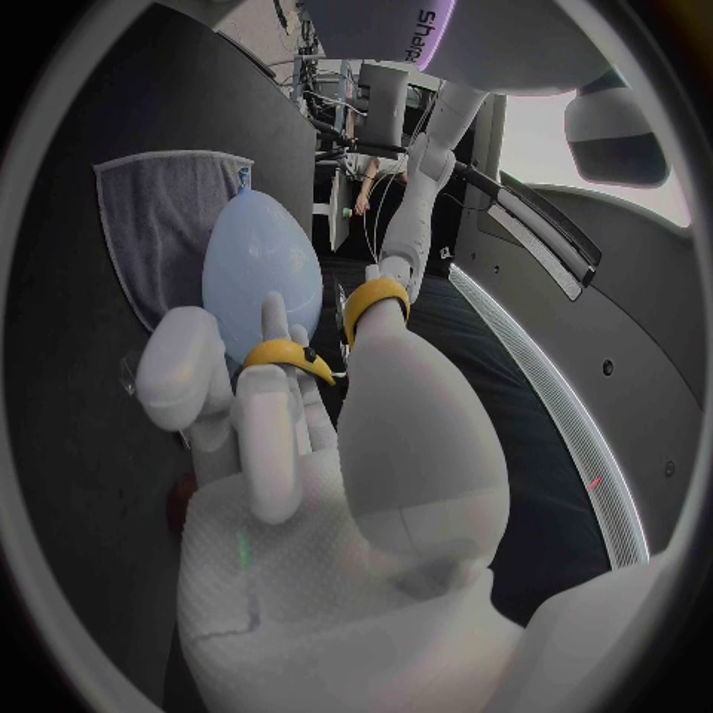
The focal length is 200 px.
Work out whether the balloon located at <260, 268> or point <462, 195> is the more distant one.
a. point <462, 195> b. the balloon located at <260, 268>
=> a
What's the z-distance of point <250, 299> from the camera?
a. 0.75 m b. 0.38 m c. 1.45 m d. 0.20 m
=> d
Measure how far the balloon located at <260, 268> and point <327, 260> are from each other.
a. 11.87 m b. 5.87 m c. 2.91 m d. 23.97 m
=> c
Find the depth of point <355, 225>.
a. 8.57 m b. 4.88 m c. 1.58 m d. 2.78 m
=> d
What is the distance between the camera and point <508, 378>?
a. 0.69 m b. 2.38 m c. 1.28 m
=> c
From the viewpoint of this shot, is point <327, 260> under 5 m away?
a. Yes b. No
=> a
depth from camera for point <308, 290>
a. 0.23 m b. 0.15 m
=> a
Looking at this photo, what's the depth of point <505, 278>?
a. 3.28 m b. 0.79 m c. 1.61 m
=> c
